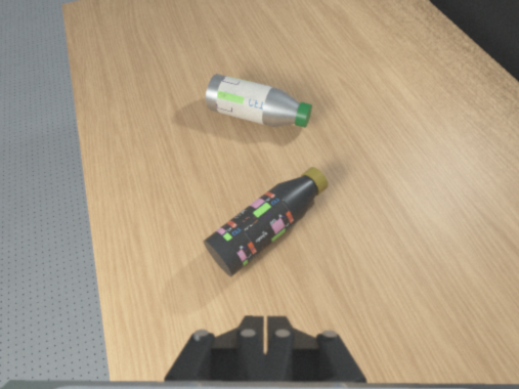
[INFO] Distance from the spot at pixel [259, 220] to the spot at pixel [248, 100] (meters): 0.171 m
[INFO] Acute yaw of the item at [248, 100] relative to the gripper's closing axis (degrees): 21°
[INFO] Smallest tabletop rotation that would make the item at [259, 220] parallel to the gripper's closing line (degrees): 42°
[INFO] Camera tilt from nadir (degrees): 33°
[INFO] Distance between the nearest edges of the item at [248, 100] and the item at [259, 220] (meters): 0.069 m
